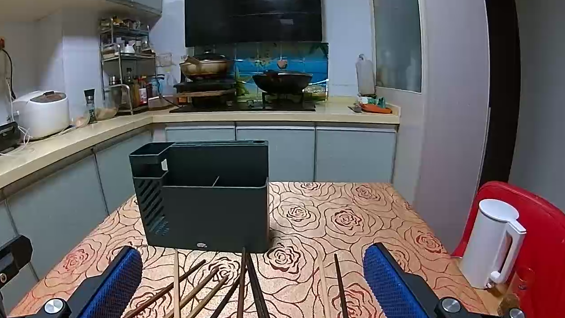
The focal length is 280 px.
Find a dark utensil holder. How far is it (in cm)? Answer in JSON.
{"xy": [201, 196], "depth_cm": 39.7}
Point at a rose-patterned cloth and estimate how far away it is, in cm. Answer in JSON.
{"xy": [316, 221], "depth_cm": 51.1}
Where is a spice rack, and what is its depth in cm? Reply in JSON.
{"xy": [116, 32], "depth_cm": 132.7}
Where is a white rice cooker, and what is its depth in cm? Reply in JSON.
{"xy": [40, 111], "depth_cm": 90.1}
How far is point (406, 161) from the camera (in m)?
1.025
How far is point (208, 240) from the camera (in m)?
0.425
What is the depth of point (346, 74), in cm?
159.0
